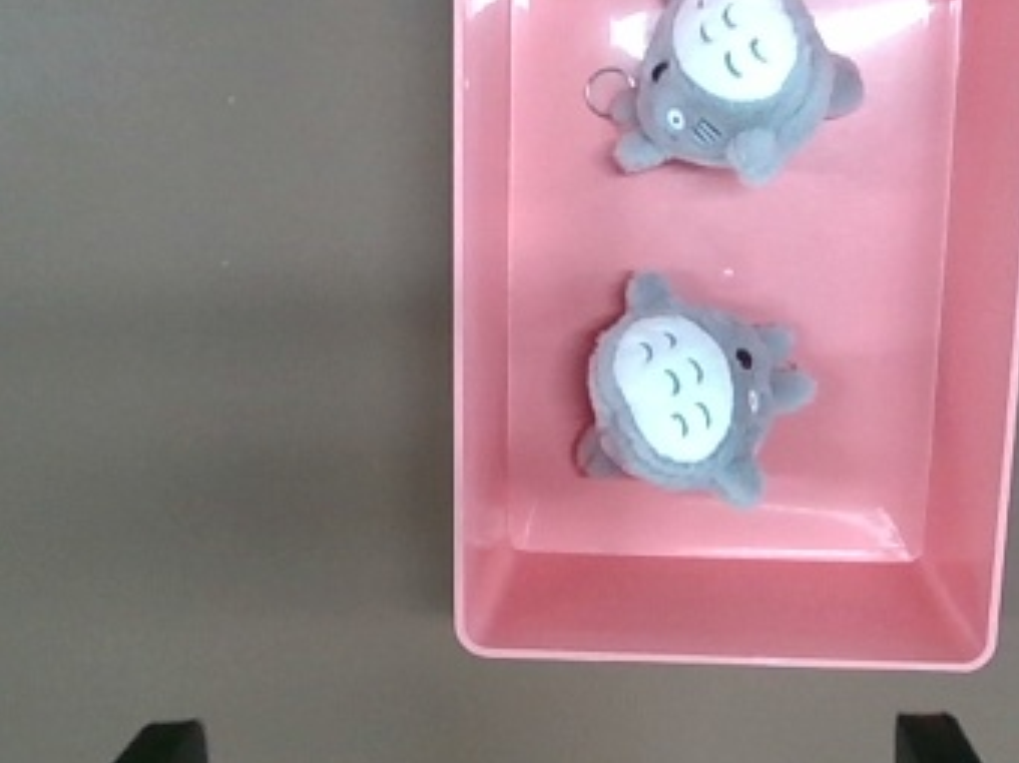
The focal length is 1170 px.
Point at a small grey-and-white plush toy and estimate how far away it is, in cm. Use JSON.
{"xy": [692, 383], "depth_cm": 52.9}
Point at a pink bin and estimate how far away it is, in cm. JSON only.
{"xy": [885, 247], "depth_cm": 58.3}
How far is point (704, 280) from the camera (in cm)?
59.0
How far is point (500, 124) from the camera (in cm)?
55.9
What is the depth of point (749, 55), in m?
0.498
